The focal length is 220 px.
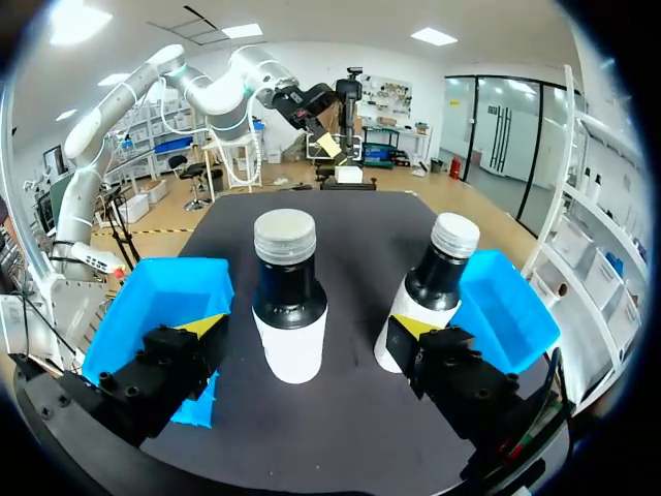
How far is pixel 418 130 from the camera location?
3.924m

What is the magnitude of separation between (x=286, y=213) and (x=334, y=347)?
7.96 inches

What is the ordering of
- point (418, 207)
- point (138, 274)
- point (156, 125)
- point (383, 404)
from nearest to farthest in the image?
point (383, 404) < point (138, 274) < point (418, 207) < point (156, 125)

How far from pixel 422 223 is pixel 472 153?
4.162m

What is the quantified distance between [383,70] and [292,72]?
180.6cm

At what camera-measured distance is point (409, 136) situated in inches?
158.65

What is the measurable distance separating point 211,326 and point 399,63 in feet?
16.632

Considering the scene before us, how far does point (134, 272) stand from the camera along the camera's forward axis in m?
0.254

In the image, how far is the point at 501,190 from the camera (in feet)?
8.738

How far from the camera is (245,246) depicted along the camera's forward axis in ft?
1.441

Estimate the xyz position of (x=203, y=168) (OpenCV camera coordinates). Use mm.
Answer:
(-1329, -849, 2197)

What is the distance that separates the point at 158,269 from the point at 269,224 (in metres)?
0.285

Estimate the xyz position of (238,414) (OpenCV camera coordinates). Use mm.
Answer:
(-90, 194, 175)

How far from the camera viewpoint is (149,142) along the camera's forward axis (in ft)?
10.205

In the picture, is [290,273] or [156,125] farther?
[156,125]

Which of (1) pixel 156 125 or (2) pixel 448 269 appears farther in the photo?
(1) pixel 156 125

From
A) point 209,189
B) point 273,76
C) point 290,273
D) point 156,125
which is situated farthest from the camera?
point 156,125

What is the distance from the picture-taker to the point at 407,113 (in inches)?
148.41

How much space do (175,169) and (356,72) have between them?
2.416 m

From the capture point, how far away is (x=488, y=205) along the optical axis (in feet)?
8.951

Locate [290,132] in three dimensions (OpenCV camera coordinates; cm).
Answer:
(-52.4, -207.6, 377.6)

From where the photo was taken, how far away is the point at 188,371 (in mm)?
63

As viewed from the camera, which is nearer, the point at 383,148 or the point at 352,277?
the point at 352,277
